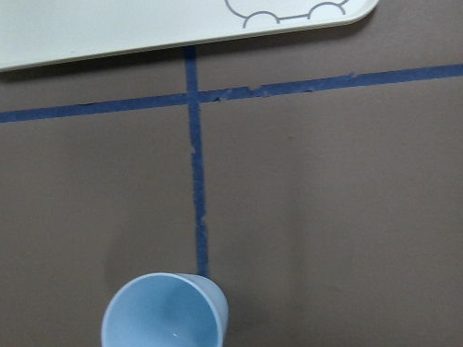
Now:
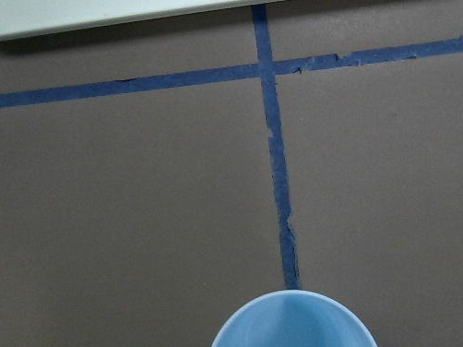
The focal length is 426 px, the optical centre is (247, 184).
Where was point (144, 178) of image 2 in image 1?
[96, 181]
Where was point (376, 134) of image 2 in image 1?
[275, 152]
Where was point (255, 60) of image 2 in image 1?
[184, 90]
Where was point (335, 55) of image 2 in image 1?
[247, 88]
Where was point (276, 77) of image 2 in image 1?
[199, 104]
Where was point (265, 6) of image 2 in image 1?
[194, 47]
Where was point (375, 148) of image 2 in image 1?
[273, 164]
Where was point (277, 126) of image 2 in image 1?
[198, 144]
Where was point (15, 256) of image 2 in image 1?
[3, 236]
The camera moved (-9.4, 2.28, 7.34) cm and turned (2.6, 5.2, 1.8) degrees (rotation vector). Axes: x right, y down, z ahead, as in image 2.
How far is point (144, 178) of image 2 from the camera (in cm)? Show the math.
Same point in image 1: (96, 181)
Lens distortion: small
Corrected for the turn = (96, 181) rotated by (-2.6, -5.2, -1.8) degrees = (51, 206)
Disparity in x = 51 - 144 = -93 px
Pixels from centre = 51 - 247 = -196 px
Depth = (focal length * move right - pixels from centre * move ahead) / disparity = (426 * (-9.4) - (-196) * 7.34) / (-93) = (-4004.4 - (-1438.64)) / (-93) = -2565.76 / (-93) = 27.6 cm
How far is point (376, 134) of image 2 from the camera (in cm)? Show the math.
Same point in image 1: (275, 152)
Lens distortion: small
Corrected for the turn = (275, 152) rotated by (-2.6, -5.2, -1.8) degrees = (236, 171)
Disparity in x = 236 - 376 = -140 px
Pixels from centre = 236 - 247 = -11 px
Depth = (focal length * move right - pixels from centre * move ahead) / disparity = (426 * (-9.4) - (-11) * 7.34) / (-140) = (-4004.4 - (-80.74)) / (-140) = -3923.66 / (-140) = 28.0 cm
